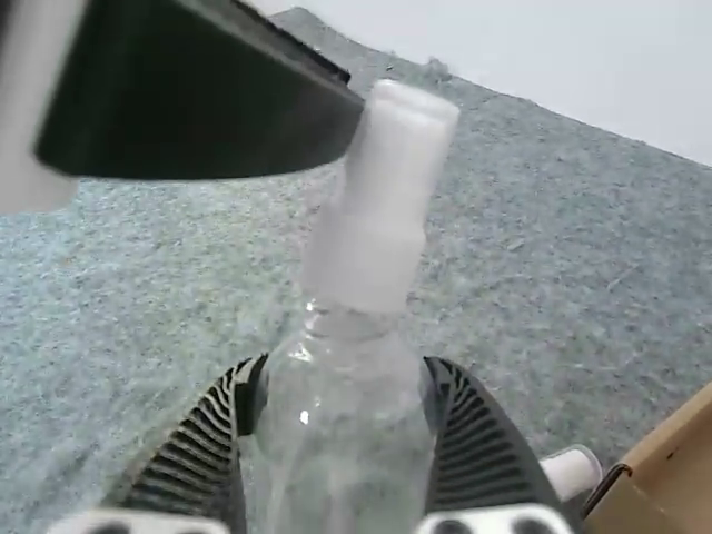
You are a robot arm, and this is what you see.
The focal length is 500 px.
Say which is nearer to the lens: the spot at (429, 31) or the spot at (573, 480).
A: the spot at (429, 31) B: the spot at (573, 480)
B

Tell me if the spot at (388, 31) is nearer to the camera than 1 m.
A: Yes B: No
A

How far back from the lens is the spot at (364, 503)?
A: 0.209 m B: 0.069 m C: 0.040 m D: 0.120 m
D

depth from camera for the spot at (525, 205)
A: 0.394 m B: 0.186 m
A

